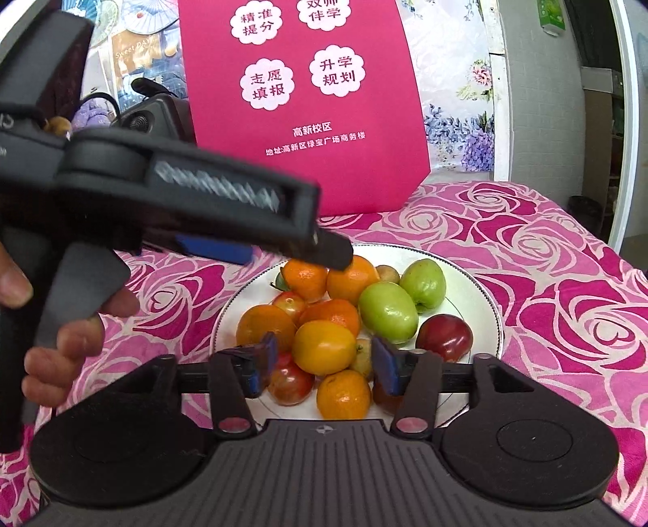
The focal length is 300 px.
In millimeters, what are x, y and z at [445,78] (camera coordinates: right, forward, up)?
(200, 406, 307)

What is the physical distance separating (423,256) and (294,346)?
5.82 inches

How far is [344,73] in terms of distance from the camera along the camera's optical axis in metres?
0.320

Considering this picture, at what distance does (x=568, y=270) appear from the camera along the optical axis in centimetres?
22.3

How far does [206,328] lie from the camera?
248mm

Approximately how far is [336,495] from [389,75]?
0.394 meters

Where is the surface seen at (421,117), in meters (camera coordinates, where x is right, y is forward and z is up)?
(0.119, 0.329, 0.179)

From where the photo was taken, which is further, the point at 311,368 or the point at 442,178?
the point at 442,178

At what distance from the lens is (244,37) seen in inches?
11.83

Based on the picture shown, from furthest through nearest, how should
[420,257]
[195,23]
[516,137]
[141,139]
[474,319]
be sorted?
[516,137] → [195,23] → [420,257] → [474,319] → [141,139]

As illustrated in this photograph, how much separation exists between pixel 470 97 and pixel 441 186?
0.180 meters

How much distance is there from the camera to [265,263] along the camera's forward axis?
321 millimetres

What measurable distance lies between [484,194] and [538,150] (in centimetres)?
144.5

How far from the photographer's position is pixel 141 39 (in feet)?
1.156

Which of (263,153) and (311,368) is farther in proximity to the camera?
(263,153)

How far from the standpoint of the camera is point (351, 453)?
0.160 feet

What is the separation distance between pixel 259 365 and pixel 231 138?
0.336 metres

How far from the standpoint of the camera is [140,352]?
230mm

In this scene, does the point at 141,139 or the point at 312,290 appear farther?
the point at 312,290

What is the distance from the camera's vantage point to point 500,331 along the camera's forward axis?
166 millimetres

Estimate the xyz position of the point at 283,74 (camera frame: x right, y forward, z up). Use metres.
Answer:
(-0.053, 0.323, 0.236)

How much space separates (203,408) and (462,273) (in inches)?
8.57

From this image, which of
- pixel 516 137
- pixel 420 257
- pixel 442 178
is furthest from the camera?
pixel 516 137
